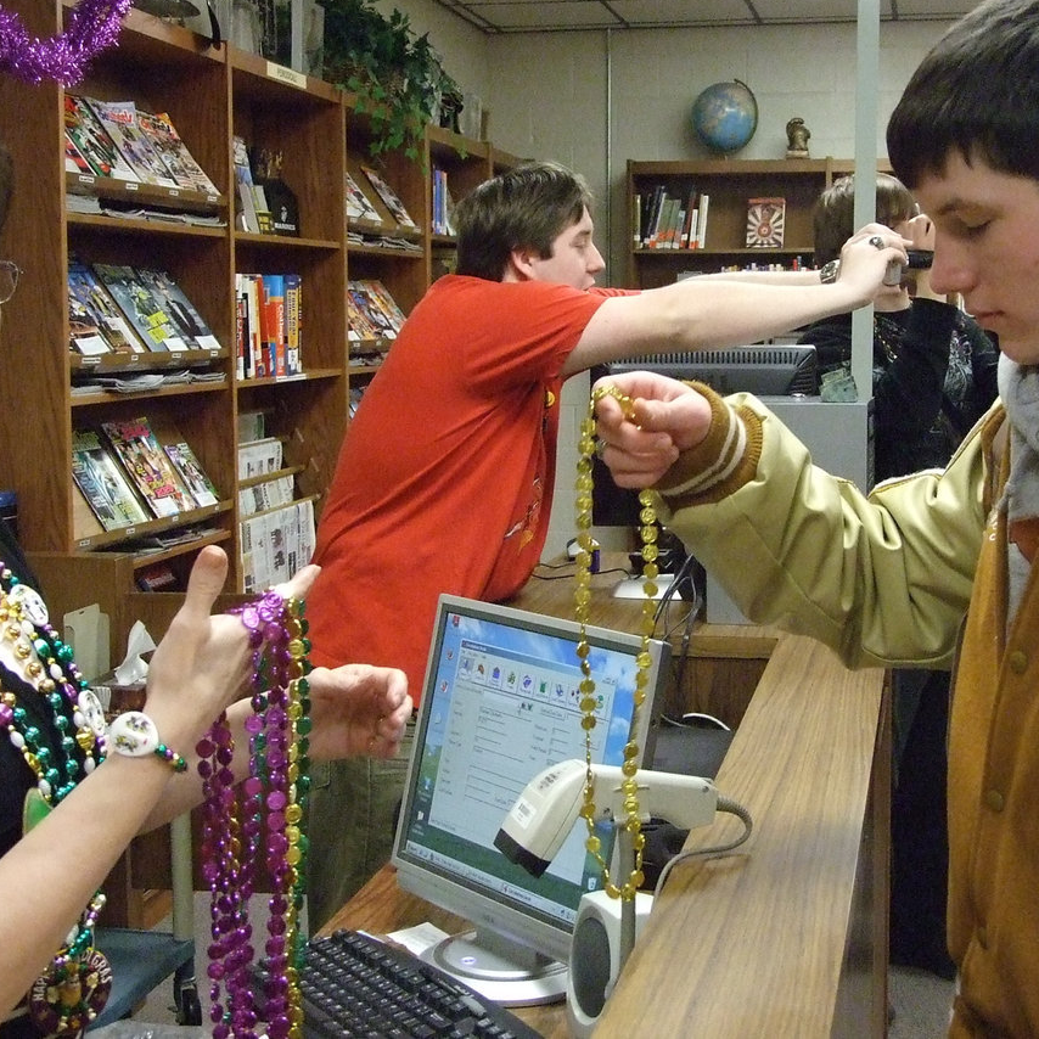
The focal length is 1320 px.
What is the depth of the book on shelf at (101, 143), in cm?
336.1
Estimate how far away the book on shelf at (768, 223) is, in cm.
678.1
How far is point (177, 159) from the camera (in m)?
3.729
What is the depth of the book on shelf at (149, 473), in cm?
368.2
